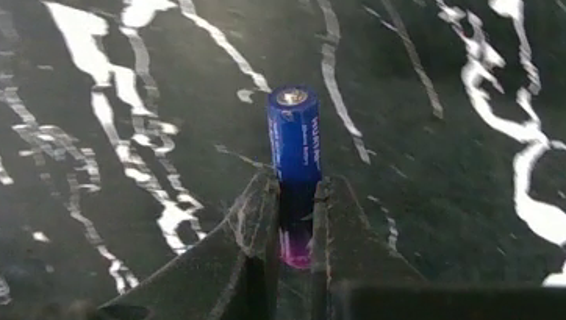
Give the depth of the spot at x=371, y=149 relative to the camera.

212 mm

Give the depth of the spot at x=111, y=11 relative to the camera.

224 mm

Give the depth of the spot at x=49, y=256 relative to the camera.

305 mm

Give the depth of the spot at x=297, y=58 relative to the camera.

206 mm

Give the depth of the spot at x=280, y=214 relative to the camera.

133 mm

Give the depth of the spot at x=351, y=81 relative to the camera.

203 mm

